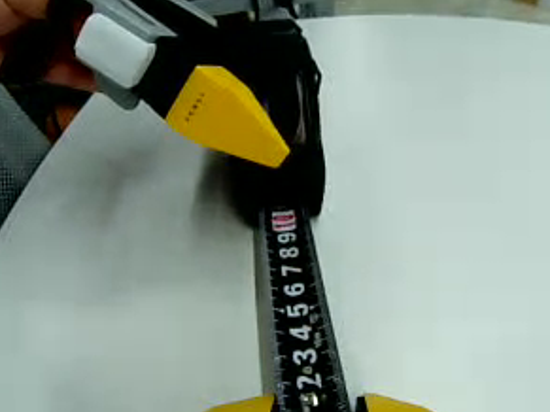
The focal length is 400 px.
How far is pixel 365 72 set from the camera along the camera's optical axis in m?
0.351

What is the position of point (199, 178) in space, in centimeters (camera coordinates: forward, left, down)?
(25.3, 4.9, -1.7)

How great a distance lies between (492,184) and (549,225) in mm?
45

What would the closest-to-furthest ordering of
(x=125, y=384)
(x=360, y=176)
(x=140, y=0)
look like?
1. (x=125, y=384)
2. (x=140, y=0)
3. (x=360, y=176)

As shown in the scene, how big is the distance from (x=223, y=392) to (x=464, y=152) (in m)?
0.205

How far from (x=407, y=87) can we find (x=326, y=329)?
0.814 feet

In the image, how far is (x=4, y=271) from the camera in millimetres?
206

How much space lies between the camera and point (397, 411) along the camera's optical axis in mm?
90

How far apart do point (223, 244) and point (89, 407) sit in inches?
4.17

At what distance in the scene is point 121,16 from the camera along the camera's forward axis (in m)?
0.134

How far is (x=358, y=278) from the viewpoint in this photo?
17.8 centimetres

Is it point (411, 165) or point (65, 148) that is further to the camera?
point (65, 148)

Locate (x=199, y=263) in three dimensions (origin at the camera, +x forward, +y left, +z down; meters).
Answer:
(0.198, 0.038, 0.029)

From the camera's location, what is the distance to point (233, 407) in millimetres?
94

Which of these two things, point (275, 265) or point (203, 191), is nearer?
point (275, 265)

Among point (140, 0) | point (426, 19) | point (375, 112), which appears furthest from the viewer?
point (426, 19)

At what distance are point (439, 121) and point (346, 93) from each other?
86 mm

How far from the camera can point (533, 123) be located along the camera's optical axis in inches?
10.16

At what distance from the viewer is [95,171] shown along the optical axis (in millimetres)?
278

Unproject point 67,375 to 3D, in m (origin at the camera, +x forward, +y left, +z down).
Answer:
(0.150, 0.095, 0.075)

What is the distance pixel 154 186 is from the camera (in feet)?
0.828

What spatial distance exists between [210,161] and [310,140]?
0.094 meters
